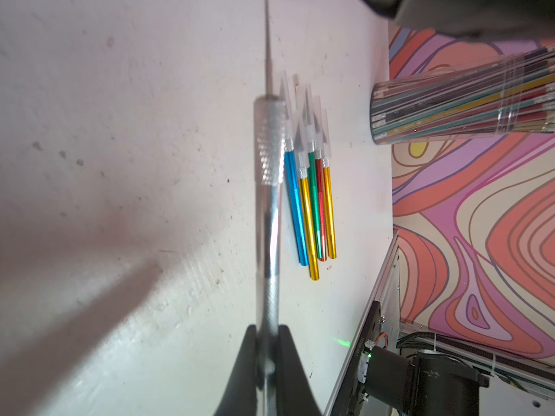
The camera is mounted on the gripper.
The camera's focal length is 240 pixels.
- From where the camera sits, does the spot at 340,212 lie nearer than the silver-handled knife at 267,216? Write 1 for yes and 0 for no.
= 0
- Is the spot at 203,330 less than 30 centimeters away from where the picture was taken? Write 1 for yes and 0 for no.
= 1
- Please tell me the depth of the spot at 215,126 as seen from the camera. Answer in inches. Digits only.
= 4.8
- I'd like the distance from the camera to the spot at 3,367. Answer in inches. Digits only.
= 2.6
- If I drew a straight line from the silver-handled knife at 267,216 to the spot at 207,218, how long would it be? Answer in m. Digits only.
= 0.061
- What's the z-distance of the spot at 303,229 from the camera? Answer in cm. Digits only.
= 19.7
